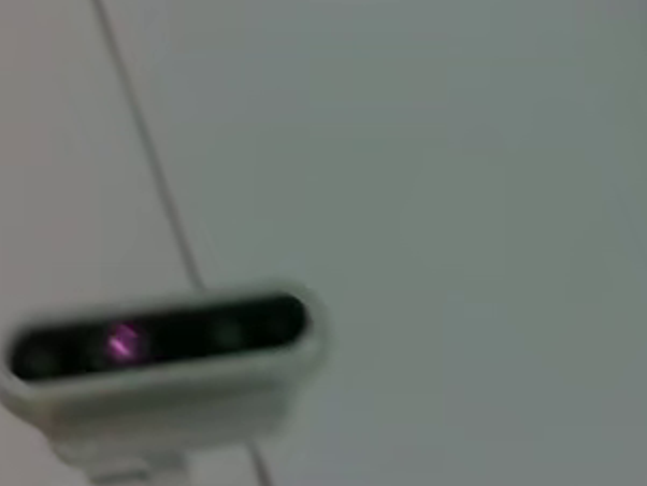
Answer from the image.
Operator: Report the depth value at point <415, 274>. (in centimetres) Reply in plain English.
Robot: Point <415, 274> is at a depth of 75.5 centimetres.
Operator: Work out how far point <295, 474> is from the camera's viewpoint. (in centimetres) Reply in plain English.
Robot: Seen from the camera, point <295, 474> lies at a depth of 74.3 centimetres.
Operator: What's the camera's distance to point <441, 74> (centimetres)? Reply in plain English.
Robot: Point <441, 74> sits 75.7 centimetres from the camera.
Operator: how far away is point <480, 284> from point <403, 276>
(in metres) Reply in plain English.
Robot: A straight line from point <403, 276> to point <480, 284> would be 0.047 metres long.
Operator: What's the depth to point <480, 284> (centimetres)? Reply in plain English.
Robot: Along the camera's viewing axis, point <480, 284> is 76.1 centimetres out.
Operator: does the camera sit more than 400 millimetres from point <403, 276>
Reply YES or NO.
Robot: YES
